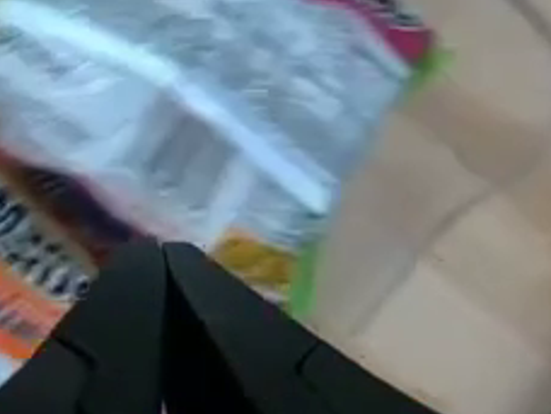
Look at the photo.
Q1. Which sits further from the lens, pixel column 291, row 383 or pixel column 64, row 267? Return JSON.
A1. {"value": "pixel column 64, row 267"}

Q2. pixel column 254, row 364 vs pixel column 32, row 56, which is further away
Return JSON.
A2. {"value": "pixel column 32, row 56"}

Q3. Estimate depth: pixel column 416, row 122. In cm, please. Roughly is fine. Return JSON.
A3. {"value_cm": 35}

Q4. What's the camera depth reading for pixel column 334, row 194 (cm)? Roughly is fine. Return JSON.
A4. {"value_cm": 25}

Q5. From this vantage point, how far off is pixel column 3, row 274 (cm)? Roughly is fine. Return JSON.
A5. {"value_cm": 20}

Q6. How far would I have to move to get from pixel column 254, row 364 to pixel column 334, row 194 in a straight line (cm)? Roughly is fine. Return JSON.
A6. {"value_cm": 18}

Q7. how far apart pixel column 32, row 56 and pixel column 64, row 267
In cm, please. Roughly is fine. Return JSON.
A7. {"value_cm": 9}

